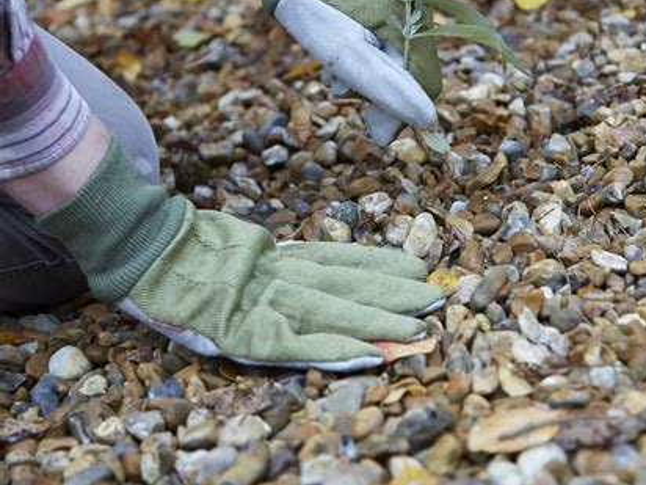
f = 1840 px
How long is the green gardening glove near column 237, row 278 from one end to the other? Roughly is fine. Answer: approximately 25 cm
The glove cuff near column 116, row 225 — how wide is it in reality? Roughly is fine. Answer: approximately 8 cm
